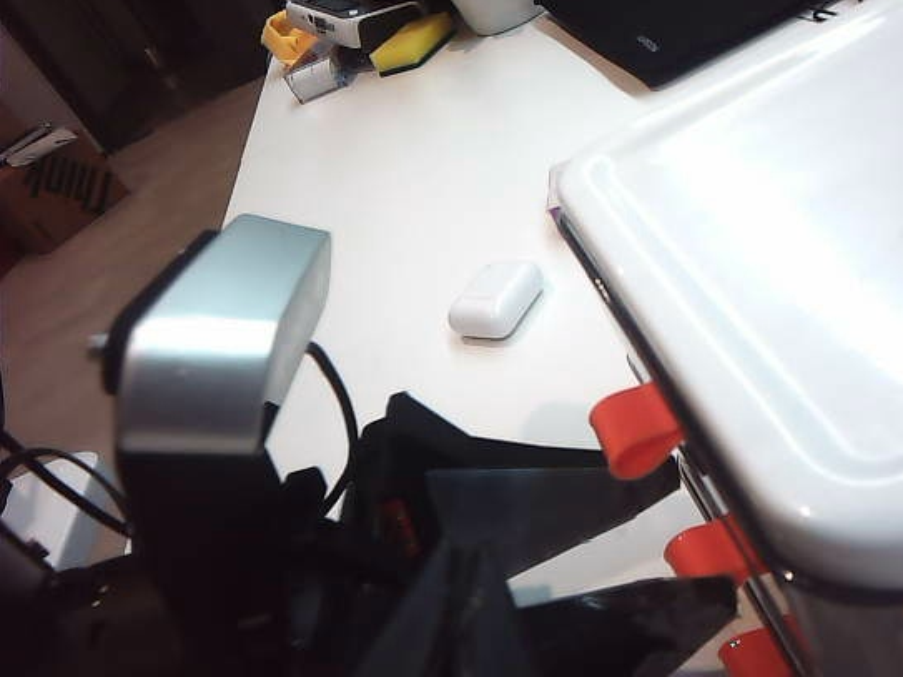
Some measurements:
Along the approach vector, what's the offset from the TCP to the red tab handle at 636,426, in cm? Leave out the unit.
4.6
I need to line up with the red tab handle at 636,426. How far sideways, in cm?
2.6 to the right
